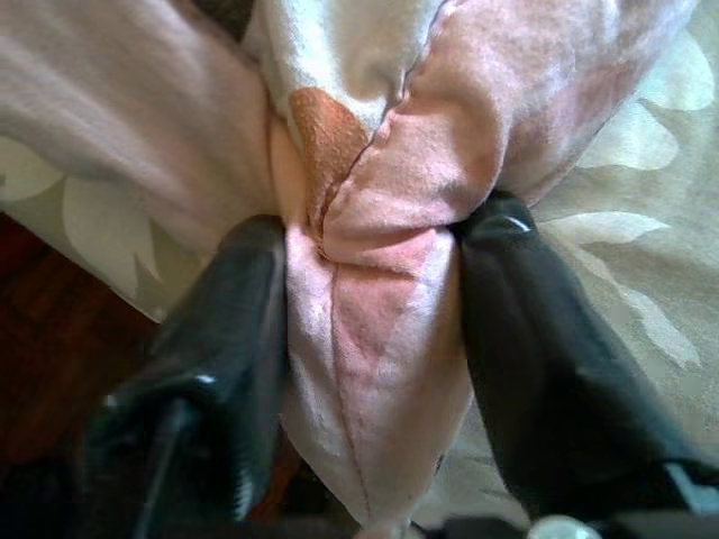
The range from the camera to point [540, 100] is 2.9 inches.
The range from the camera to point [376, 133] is 3.0 inches.
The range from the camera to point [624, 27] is 2.9 inches.
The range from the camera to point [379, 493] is 3.6 inches.
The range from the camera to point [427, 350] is 3.2 inches.
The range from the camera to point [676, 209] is 4.0 inches.
